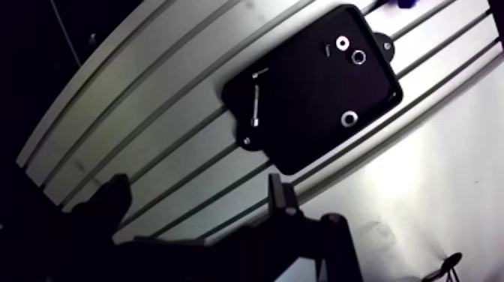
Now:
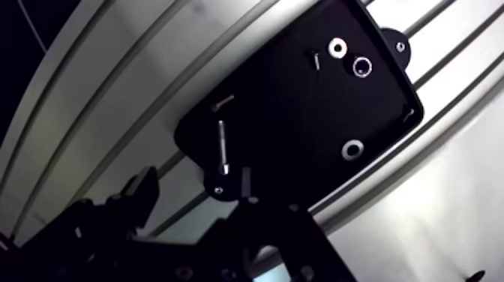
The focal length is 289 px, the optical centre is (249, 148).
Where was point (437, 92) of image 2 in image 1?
[414, 83]
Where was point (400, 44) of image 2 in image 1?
[387, 44]
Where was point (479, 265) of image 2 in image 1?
[456, 246]
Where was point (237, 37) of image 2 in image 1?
[274, 28]
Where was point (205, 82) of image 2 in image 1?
[248, 57]
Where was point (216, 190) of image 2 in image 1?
[245, 140]
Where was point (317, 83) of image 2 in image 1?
[327, 66]
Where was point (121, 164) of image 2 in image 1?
[170, 115]
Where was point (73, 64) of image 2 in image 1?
[146, 32]
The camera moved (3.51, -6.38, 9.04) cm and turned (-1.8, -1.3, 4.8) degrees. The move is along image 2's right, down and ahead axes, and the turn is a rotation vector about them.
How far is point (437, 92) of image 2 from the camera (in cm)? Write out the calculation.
In image 1: (414, 83)
Lens distortion: too large to triangulate
Estimated depth ≈ 25.0 cm
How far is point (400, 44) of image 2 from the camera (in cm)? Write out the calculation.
In image 1: (387, 44)
Lens distortion: too large to triangulate
Estimated depth ≈ 21.9 cm
